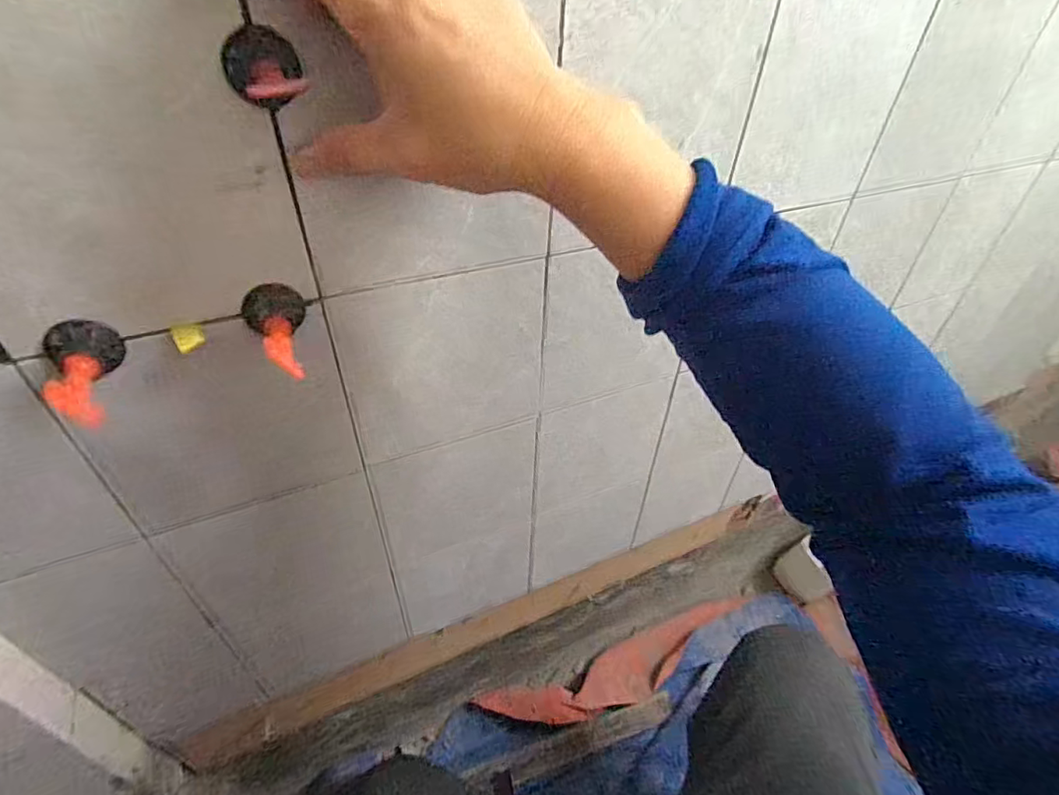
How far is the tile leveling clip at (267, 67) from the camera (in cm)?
23.4
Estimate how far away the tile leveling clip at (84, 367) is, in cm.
26.4
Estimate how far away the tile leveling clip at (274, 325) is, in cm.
28.9
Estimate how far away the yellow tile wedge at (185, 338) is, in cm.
28.8
